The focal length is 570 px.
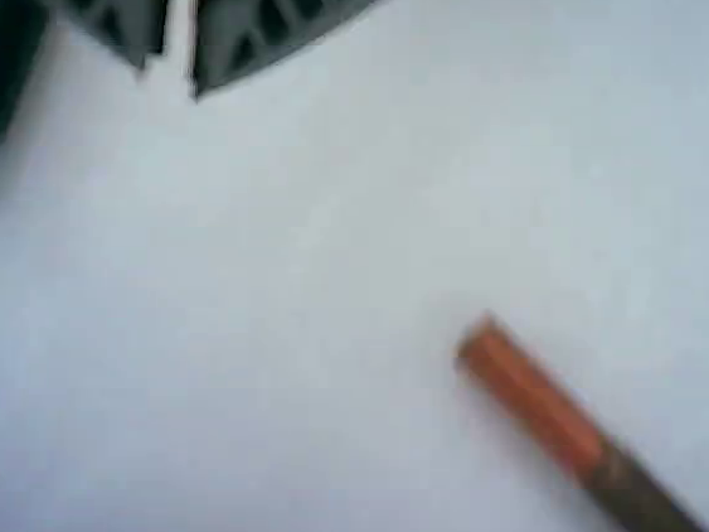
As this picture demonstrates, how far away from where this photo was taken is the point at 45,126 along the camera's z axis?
0.703 feet

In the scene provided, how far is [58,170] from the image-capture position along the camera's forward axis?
0.22m

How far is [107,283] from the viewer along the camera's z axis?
0.22 meters

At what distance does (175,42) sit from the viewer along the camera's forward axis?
0.688ft

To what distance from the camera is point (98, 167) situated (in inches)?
8.50

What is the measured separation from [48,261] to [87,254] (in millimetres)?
15

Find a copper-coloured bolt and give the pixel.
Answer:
(571, 433)

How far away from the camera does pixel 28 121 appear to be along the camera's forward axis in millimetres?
214

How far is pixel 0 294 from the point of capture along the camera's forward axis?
22.4cm

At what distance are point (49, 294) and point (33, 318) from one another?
0.01m

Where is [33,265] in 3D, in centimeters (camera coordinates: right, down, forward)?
(-12.1, 0.0, 22.2)

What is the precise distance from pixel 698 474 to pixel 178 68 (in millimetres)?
262

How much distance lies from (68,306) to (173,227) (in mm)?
51

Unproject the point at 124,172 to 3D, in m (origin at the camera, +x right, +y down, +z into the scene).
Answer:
(-0.085, -0.035, 0.216)

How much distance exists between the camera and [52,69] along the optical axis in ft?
0.69
